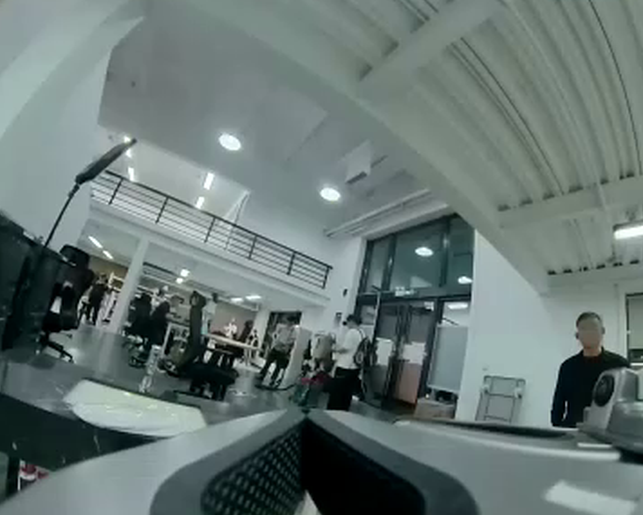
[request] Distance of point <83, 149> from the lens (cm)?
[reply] 272 cm
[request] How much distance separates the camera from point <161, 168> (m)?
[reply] 6.99 m
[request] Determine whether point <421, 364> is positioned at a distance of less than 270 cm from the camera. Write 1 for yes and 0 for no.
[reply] 0
